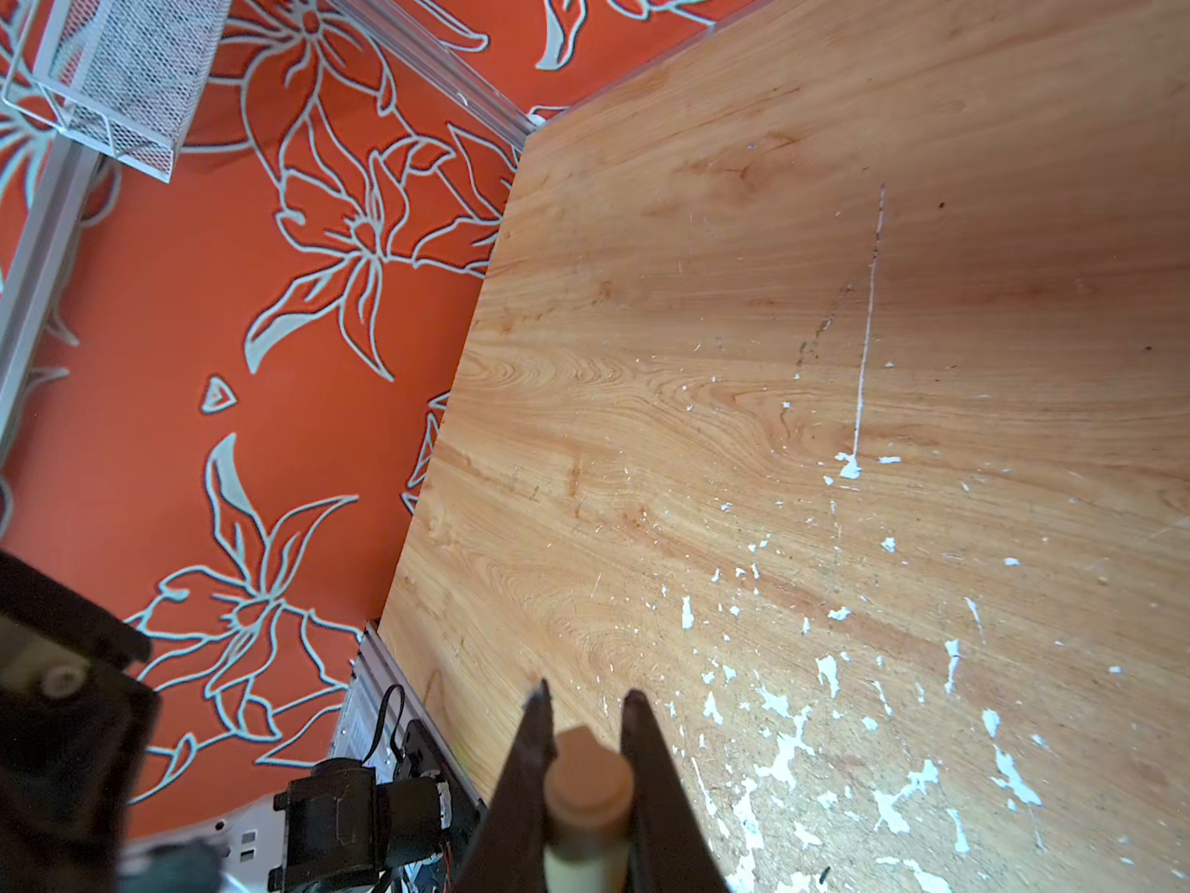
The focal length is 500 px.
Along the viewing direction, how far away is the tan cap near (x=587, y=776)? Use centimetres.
7 cm
